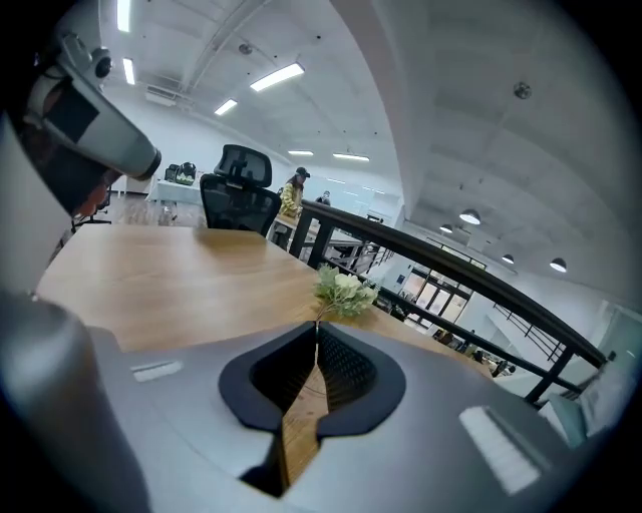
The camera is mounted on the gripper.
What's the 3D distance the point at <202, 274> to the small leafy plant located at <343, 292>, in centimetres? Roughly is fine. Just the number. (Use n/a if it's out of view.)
38
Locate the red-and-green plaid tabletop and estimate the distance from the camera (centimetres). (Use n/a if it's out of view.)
n/a
